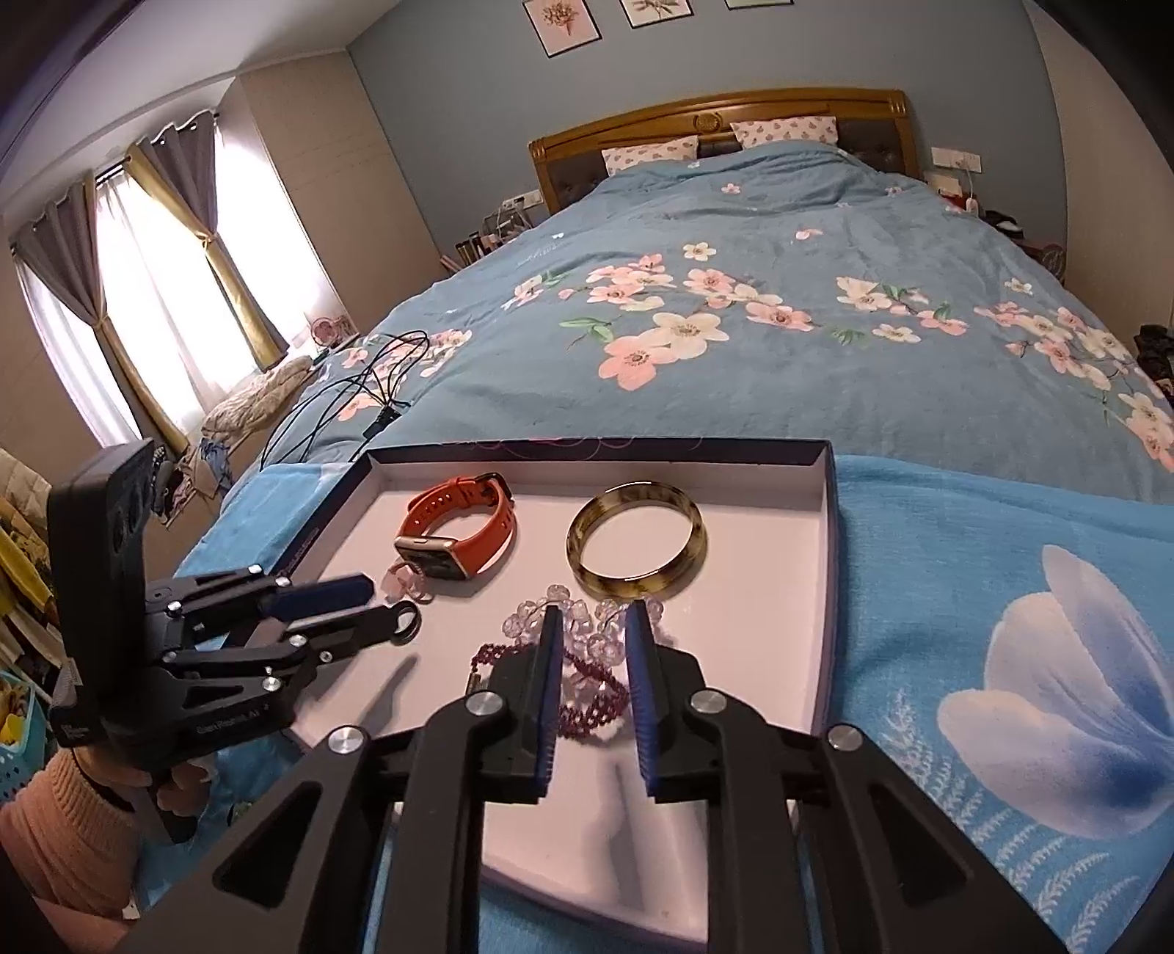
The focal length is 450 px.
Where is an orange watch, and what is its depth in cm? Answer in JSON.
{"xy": [442, 558], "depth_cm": 20.9}
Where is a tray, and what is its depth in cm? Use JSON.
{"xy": [613, 856], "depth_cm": 11.4}
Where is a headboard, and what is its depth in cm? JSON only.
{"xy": [564, 177], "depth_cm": 179.2}
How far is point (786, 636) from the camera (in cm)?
15.1
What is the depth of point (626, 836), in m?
0.118
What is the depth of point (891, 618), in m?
0.137
